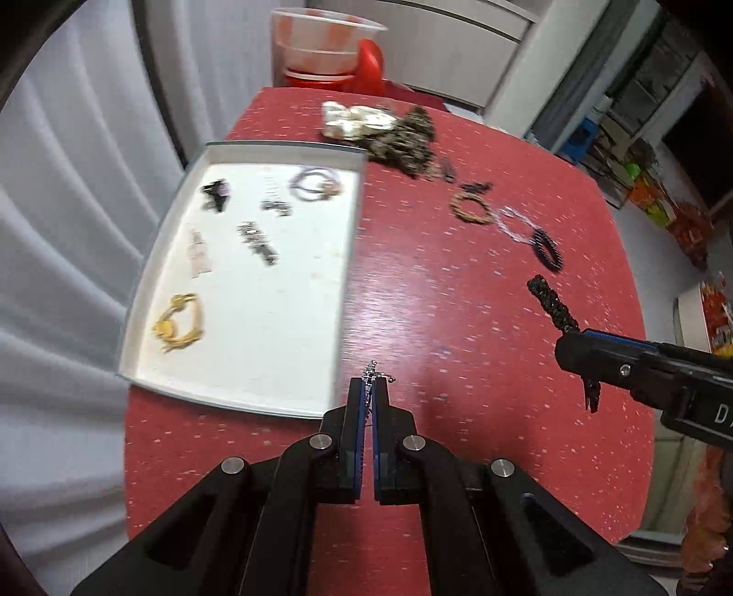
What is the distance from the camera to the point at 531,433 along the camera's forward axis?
250 millimetres

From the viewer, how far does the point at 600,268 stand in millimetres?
357

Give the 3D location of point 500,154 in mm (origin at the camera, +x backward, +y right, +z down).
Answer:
(-403, 232, -279)

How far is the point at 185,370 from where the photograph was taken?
0.712 ft

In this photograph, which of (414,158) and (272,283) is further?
(414,158)

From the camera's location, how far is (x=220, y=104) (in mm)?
489

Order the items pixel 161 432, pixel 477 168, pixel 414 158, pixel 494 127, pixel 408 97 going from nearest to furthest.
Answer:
pixel 161 432 → pixel 414 158 → pixel 477 168 → pixel 408 97 → pixel 494 127

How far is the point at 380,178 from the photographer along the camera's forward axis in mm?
328

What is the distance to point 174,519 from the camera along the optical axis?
0.138 feet

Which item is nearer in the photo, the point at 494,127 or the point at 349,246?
the point at 349,246

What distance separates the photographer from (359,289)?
27.3cm

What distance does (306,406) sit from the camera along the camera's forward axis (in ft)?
0.74

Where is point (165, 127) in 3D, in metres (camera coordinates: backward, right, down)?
(-0.395, -0.443, -0.404)

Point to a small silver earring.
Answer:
(377, 370)

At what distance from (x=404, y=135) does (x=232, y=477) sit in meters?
0.39

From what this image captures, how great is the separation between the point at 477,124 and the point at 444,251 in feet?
1.13

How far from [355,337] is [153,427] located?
22.1 centimetres

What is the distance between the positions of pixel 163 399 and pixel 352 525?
8.21 inches
